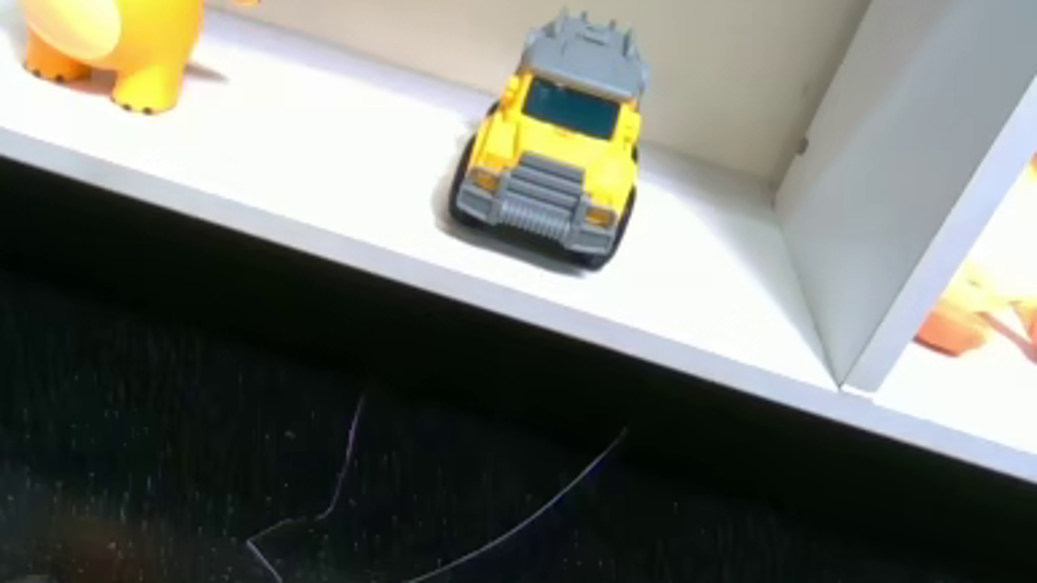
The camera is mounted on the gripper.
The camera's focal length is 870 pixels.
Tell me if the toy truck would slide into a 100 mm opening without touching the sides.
Yes.
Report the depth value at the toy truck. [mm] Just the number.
293
